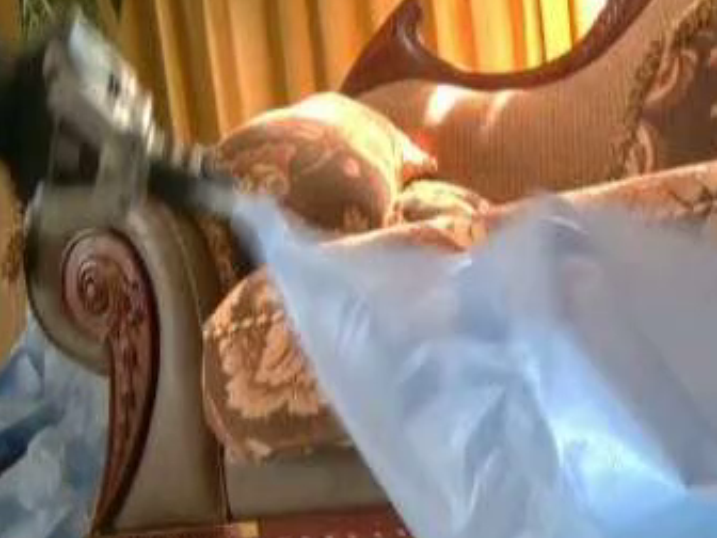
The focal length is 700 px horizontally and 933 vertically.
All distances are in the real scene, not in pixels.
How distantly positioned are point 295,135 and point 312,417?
1.335 feet

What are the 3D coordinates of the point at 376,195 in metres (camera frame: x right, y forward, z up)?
(0.037, 1.253, 0.095)

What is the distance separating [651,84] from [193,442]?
3.412 feet

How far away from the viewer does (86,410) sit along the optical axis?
1.606 meters

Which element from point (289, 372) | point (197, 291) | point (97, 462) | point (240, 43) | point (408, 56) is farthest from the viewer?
point (240, 43)

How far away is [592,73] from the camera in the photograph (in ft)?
5.723

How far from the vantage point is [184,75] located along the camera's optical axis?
118.99 inches

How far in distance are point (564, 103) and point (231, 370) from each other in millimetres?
1070

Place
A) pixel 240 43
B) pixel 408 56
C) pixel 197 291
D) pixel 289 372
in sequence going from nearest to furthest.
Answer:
pixel 289 372, pixel 197 291, pixel 408 56, pixel 240 43

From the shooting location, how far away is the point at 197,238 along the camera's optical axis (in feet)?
3.772

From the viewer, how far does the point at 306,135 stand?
4.056ft

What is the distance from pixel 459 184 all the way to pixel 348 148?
0.572 m

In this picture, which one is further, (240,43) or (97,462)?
(240,43)

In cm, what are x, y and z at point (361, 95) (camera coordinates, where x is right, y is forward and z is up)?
(1.9, 196.0, 34.8)

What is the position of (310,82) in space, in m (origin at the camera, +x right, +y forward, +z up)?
(-0.167, 2.809, 0.528)

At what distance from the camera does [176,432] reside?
3.762ft

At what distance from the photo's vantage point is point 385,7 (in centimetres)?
264.6

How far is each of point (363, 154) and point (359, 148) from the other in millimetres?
13

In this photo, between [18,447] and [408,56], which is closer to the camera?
[18,447]

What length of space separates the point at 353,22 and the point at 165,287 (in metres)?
1.751

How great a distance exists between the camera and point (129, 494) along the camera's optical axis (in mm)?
1190

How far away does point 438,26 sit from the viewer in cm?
257.7

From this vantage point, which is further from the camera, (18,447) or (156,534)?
(18,447)
